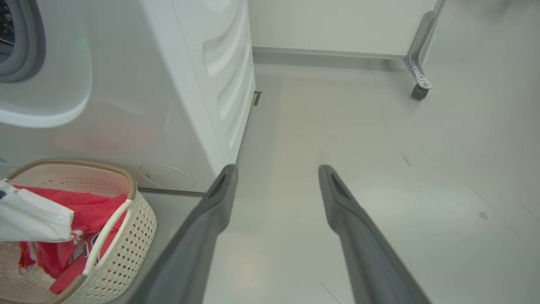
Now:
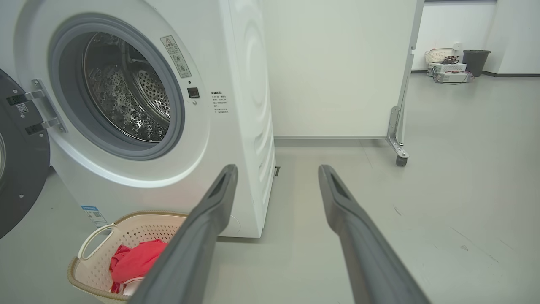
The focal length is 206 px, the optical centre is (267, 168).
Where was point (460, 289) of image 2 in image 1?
[469, 270]
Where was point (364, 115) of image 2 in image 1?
[384, 20]
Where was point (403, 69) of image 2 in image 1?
out of view
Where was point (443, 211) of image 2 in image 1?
[461, 165]
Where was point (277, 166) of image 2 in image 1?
[258, 91]
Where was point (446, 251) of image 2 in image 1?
[458, 220]
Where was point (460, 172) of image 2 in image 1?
[486, 113]
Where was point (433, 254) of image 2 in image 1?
[443, 223]
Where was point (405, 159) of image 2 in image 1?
[425, 91]
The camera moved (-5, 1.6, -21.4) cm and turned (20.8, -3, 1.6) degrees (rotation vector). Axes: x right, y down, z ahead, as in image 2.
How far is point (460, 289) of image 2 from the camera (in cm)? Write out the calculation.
Match in image 1: (469, 270)
Lens distortion: too large to triangulate
Depth by eye ≈ 49.0 cm
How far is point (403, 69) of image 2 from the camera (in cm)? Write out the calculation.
Match in image 1: out of view, so can't triangulate
Depth by eye ≈ 90.8 cm
